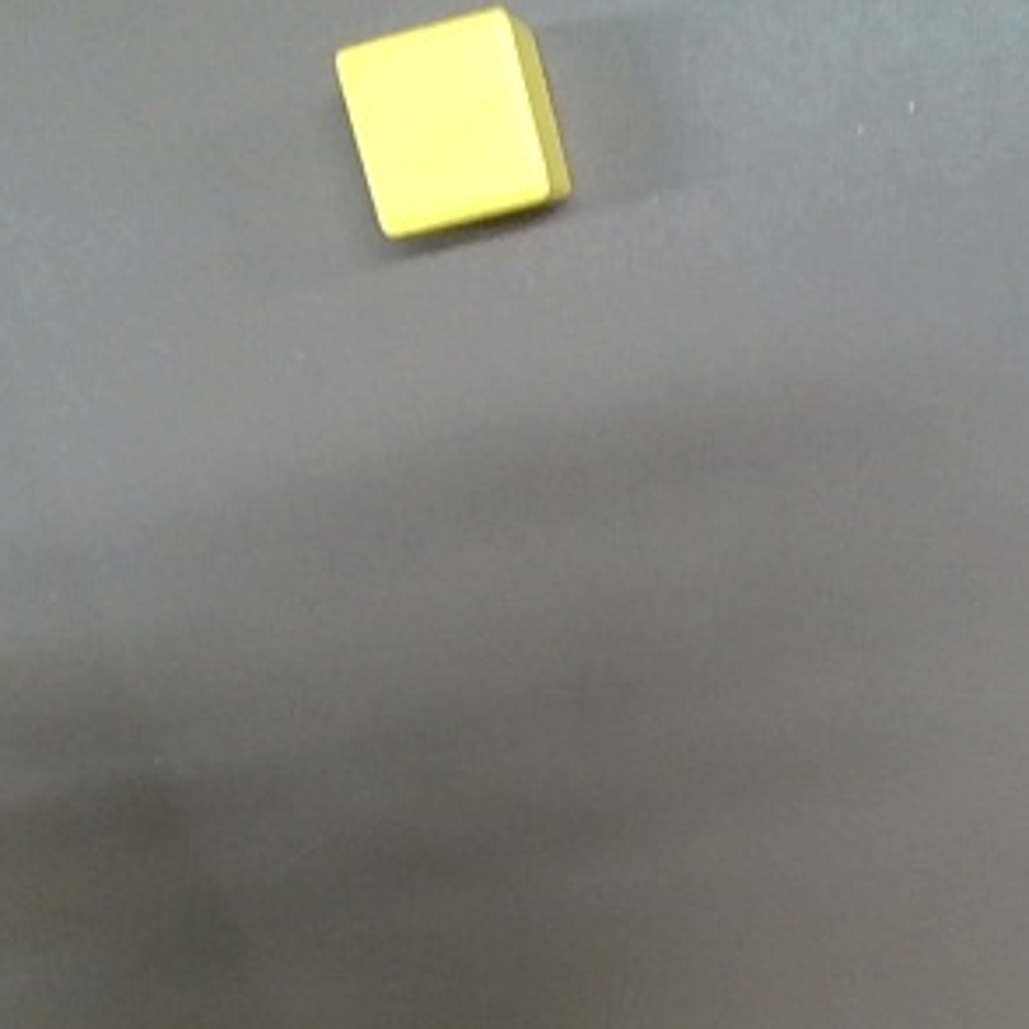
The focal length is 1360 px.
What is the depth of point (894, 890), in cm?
49.8
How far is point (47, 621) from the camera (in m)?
0.48
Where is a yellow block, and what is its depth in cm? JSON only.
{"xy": [449, 103], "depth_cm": 37.1}
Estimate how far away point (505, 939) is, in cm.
51.4
